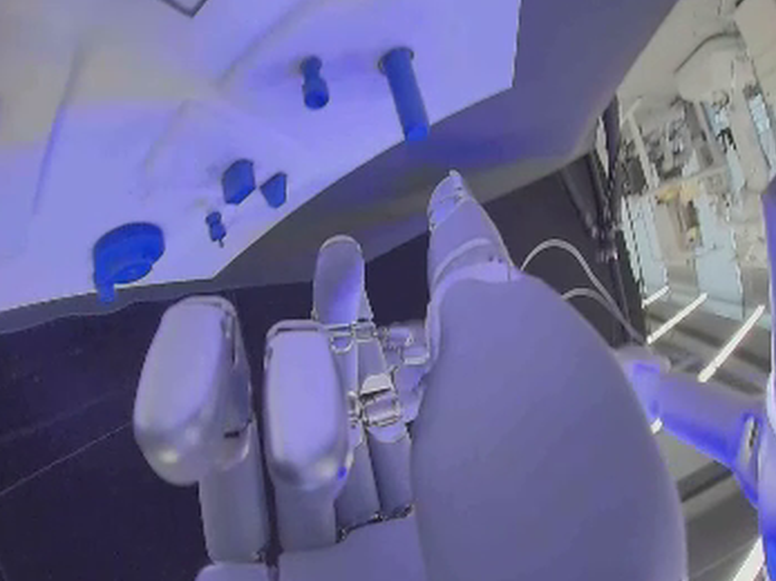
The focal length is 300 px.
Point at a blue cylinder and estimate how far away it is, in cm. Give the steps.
Pixel: (399, 68)
Edge pixels: (394, 50), (415, 140)
Size in pixels = √((415 - 394)² + (140 - 50)²) = 92 px
Real size ≈ 4.6 cm
Depth = focal length × real size / size in pixels = 300 × 4.6 / 92 = 15.0 cm
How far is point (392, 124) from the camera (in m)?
0.215
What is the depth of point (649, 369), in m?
0.415
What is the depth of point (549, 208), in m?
0.634
